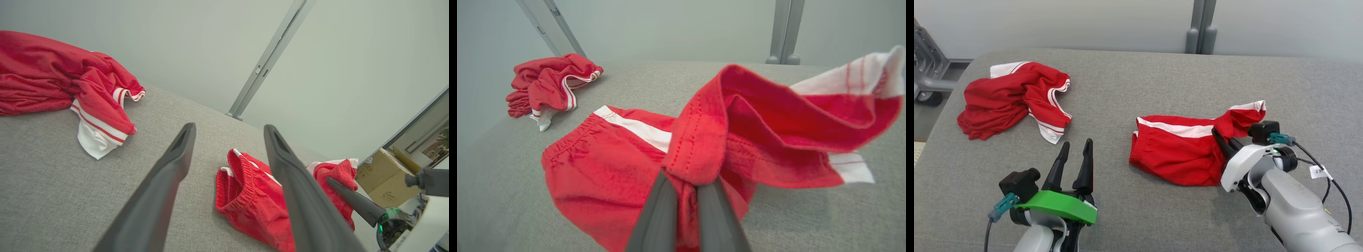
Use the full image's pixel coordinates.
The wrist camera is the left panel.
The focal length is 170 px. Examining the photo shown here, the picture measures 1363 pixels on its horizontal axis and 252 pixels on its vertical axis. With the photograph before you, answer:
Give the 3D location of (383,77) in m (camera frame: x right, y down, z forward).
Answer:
(0.745, -0.209, 0.767)

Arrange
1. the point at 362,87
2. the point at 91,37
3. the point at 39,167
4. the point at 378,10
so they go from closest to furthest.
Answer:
the point at 39,167
the point at 91,37
the point at 378,10
the point at 362,87

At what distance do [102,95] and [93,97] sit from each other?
0.02 metres

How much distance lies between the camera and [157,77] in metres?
0.61

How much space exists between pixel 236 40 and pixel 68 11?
496 mm

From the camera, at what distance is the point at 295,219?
67mm

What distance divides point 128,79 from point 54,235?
0.23m

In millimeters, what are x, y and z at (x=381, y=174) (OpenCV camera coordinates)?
(959, 326, 1001)

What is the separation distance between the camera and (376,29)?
2.145 ft

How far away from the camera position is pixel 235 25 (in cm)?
57.0

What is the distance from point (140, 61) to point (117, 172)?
18.63 inches

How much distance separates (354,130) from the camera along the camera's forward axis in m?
0.93

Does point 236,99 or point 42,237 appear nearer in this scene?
point 42,237

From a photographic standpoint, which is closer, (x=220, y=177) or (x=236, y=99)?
(x=220, y=177)

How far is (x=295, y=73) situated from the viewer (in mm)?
732

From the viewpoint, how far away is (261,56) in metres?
0.67

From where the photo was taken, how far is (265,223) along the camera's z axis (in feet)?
0.66
